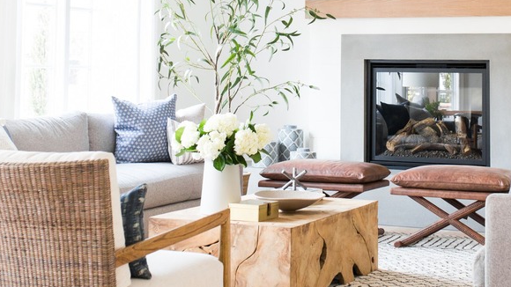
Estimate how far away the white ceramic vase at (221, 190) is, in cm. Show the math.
Opposite edges: (206, 159), (206, 214)
Actual span ~ 26.0 cm
Span in the image = 214 - 159 = 55 px
Focal length ~ 930 px
Distance = focal length * actual span / span in the image = 930 * 26.0 / 55 = 439.6 cm
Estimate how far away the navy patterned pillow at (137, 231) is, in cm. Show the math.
Opposite edges: (133, 188), (137, 279)
Actual span ~ 28.4 cm
Span in the image = sqrt((137 - 133)**2 + (279 - 188)**2) = 91 px
Distance = focal length * actual span / span in the image = 930 * 28.4 / 91 = 290.2 cm
